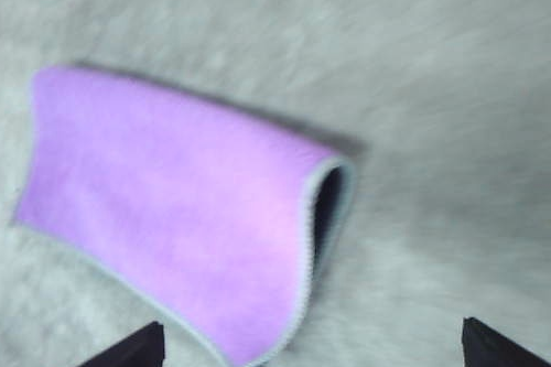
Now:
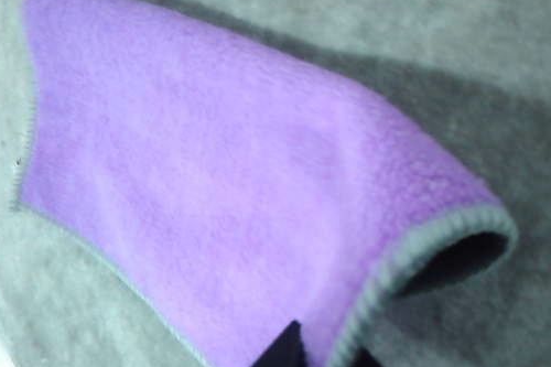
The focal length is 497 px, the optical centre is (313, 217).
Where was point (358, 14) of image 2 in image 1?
[255, 83]
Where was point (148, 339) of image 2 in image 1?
[116, 313]
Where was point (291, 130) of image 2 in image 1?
[219, 145]
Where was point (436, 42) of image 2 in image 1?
[294, 95]
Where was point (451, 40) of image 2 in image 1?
[300, 94]
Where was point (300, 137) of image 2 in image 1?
[224, 149]
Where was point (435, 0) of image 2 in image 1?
[292, 74]
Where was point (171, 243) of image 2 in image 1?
[139, 231]
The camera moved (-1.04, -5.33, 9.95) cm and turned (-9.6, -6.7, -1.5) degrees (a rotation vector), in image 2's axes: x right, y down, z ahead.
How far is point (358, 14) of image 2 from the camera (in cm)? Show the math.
Same point in image 1: (255, 83)
Lens distortion: small
Corrected for the turn = (255, 83) rotated by (9.6, 6.7, 1.5) degrees = (317, -11)
Disparity in x = 317 - 358 = -41 px
Pixels from centre = 317 - 313 = 4 px
Depth = (focal length * move right - pixels from centre * move ahead) / disparity = (497 * (-1.04) - 4 * 9.95) / (-41) = (-516.88 - 39.8) / (-41) = -556.68 / (-41) = 13.6 cm
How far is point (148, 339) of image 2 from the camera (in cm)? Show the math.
Same point in image 1: (116, 313)
Lens distortion: small
Corrected for the turn = (116, 313) rotated by (9.6, 6.7, 1.5) degrees = (182, 222)
Disparity in y = 222 - 339 = -117 px
Pixels from centre = 222 - 217 = 5 px
Depth = (focal length * move down - pixels from centre * move ahead) / disparity = (497 * (-5.33) - 5 * 9.95) / (-117) = (-2649.01 - 49.75) / (-117) = -2698.76 / (-117) = 23.1 cm
